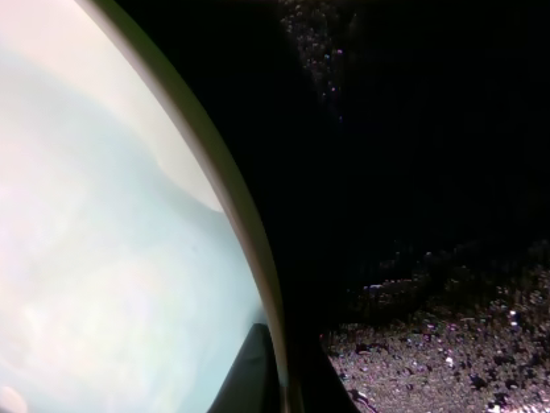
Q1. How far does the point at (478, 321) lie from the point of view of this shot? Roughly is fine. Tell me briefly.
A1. That's 8 centimetres.

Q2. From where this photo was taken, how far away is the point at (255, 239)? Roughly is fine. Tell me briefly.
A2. Depth: 8 centimetres.

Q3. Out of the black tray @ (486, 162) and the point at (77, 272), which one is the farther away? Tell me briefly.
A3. The point at (77, 272) lies farther out.

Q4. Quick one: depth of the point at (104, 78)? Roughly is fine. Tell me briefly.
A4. Its depth is about 8 centimetres.

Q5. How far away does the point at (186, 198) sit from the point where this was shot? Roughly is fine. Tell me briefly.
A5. It's 9 centimetres away.

